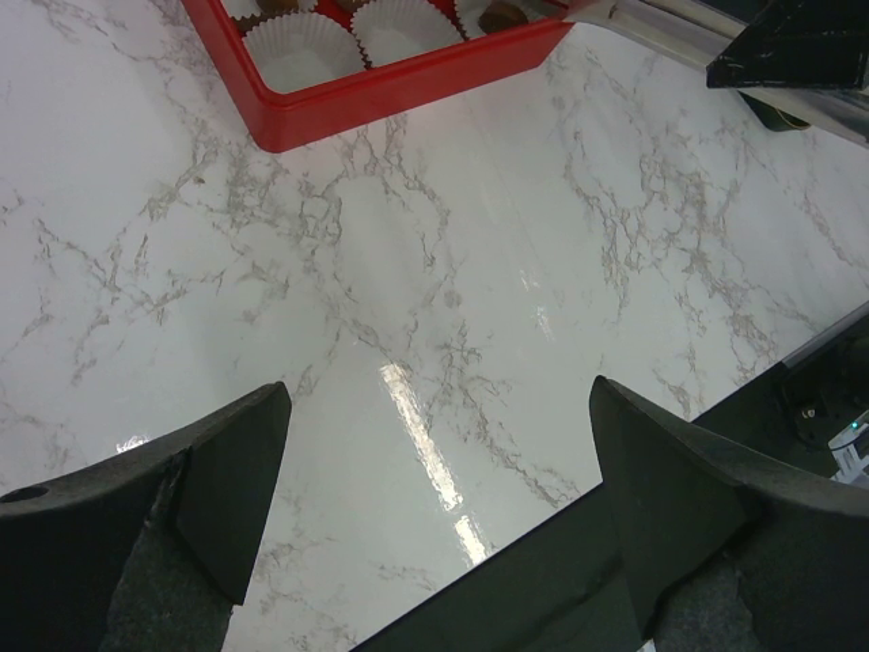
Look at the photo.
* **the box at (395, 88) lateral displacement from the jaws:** 1 inch to the left
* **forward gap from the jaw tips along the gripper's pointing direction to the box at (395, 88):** 10 inches
